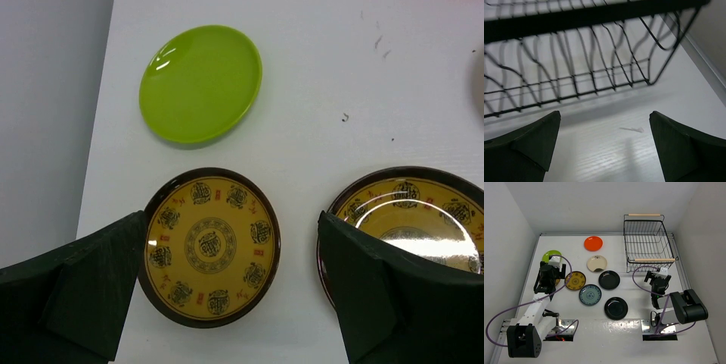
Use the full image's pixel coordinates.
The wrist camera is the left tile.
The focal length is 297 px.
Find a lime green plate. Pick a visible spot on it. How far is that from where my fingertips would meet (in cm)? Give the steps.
Where the fingertips would meet: pixel (231, 219), depth ≈ 14.9 cm
Lime green plate: pixel (200, 82), depth ≈ 35.0 cm
Ahead = object depth - fingertip depth = 35.0 - 14.9 = 20.1 cm
Right of the fingertips ≈ -4.5 cm
Down from the fingertips ≈ -13.7 cm
Straight-line distance = √(ahead² + right² + down²) = √(20.1² + (-4.5)² + (-13.7)²) = 24.7 cm
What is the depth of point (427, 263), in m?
0.083
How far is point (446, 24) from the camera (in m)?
0.293
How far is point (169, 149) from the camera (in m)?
0.343
